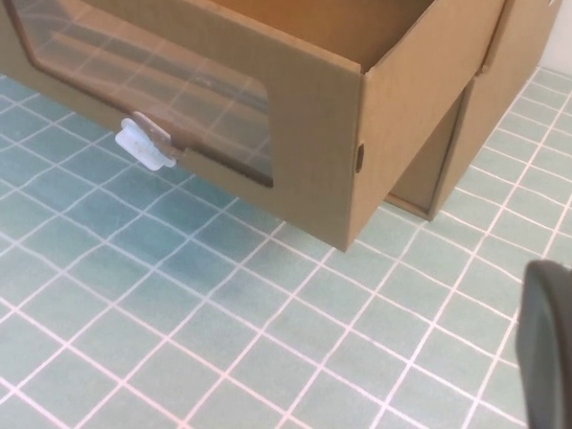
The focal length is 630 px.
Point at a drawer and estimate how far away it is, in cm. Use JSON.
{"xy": [289, 60], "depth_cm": 25.6}
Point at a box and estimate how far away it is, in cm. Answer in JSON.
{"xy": [431, 177], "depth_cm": 51.3}
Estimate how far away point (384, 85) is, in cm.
26.4
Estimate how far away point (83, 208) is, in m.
0.508
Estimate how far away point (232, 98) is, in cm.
31.6
